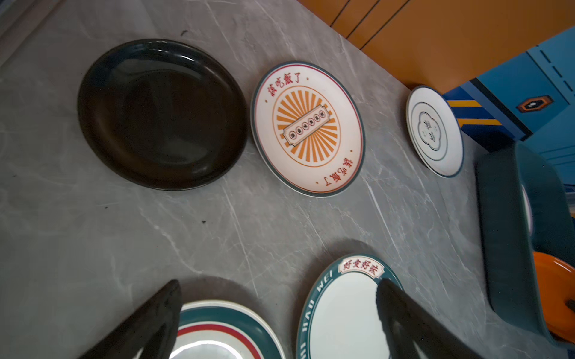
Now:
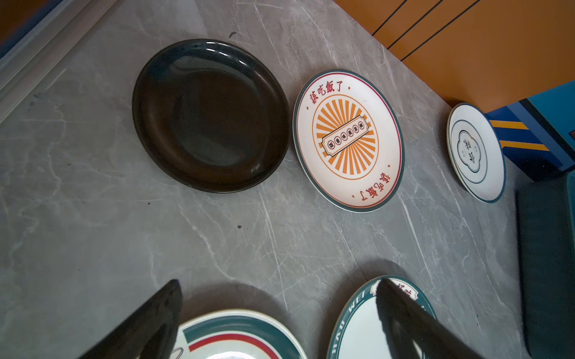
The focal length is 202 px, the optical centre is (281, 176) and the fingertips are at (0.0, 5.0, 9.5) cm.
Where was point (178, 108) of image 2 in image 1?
[128, 111]
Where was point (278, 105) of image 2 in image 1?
[234, 100]
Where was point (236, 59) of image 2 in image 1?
[187, 57]
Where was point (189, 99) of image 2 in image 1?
[139, 101]
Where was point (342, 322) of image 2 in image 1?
[311, 301]
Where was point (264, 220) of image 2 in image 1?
[229, 213]
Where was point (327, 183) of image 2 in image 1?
[290, 172]
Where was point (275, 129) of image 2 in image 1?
[232, 124]
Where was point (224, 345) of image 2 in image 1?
[195, 336]
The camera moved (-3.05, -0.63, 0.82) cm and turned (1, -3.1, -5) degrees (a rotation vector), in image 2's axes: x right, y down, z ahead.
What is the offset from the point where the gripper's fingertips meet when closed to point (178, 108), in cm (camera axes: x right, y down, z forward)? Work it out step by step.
Same point in image 1: (128, 111)
Lens distortion: small
With the camera's turn undone = (128, 111) rotated by (-1, 3.1, 5) degrees = (151, 105)
Disparity in x = 151 - 178 = -27 px
Pixels from centre = 151 - 281 = -130 px
Depth = (focal length × move right - pixels from centre × move ahead) / disparity = (202 × (-3.05) - (-130) × 0.82) / (-27) = (-616.1 - (-106.6)) / (-27) = -509.5 / (-27) = 18.9 cm
Right of the camera ≈ -9.6 cm
Down from the camera ≈ -5.9 cm
Offset = (right, down, depth) - fingertips = (-9.6, -5.9, 18.9) - (0.0, 5.0, 9.5) = (-9.6, -10.9, 9.4) cm
Between the fingers? no
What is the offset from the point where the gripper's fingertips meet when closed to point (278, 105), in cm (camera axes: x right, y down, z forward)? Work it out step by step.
Same point in image 1: (234, 100)
Lens distortion: small
With the camera's turn undone = (234, 100) rotated by (-1, 3.1, 5) degrees = (252, 101)
Disparity in x = 252 - 278 = -26 px
Pixels from centre = 252 - 281 = -29 px
Depth = (focal length × move right - pixels from centre × move ahead) / disparity = (202 × (-3.05) - (-29) × 0.82) / (-26) = (-616.1 - (-23.78)) / (-26) = -592.32 / (-26) = 22.8 cm
Right of the camera ≈ -0.4 cm
Down from the camera ≈ -7.5 cm
Offset = (right, down, depth) - fingertips = (-0.4, -7.5, 22.8) - (0.0, 5.0, 9.5) = (-0.4, -12.5, 13.3) cm
Between the fingers? no
